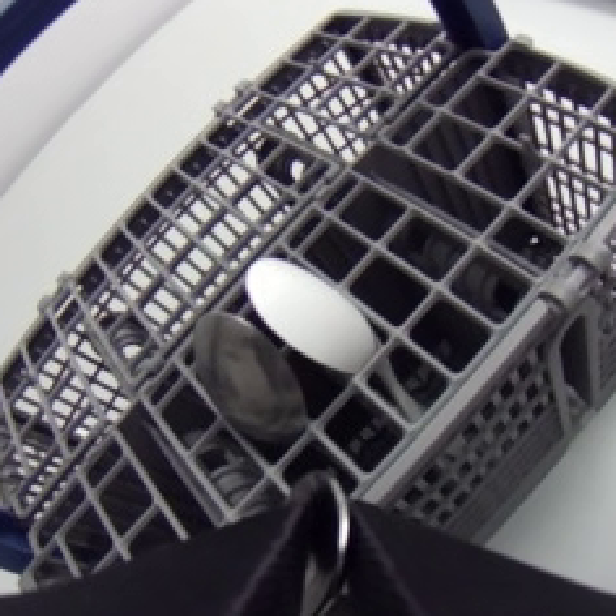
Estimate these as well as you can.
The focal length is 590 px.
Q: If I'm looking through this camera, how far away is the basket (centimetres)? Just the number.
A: 14.5
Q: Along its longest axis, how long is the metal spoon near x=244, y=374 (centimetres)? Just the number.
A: 3.4
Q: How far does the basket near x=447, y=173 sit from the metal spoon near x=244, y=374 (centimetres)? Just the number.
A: 7.4
